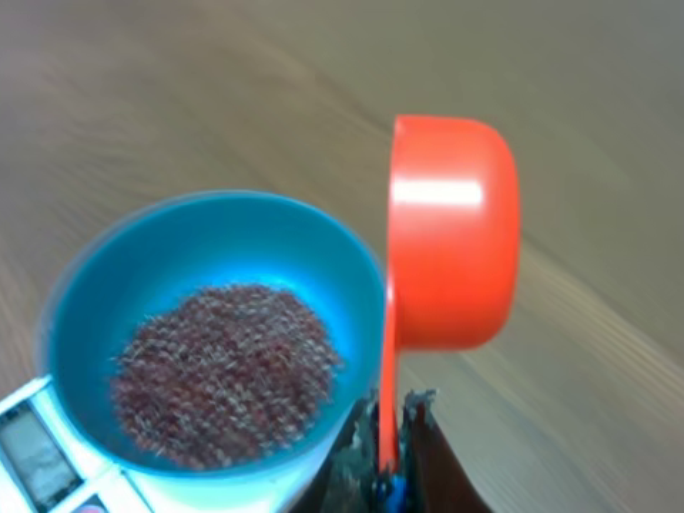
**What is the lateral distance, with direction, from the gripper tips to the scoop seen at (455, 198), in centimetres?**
Around 1.1 cm right.

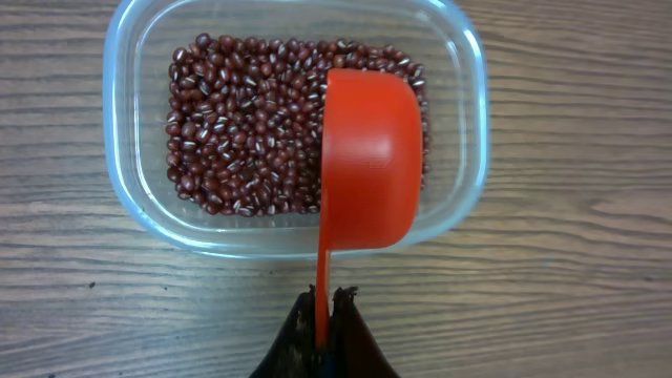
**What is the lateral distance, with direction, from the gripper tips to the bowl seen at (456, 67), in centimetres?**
Around 5.8 cm right.

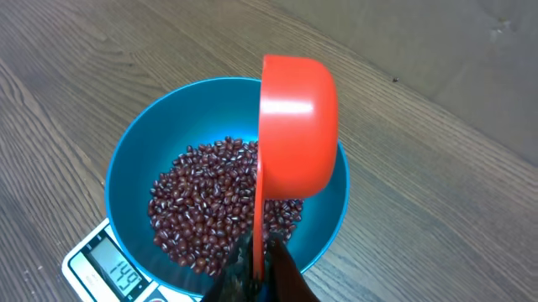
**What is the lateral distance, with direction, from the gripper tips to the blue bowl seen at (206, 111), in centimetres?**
Around 5.6 cm left.

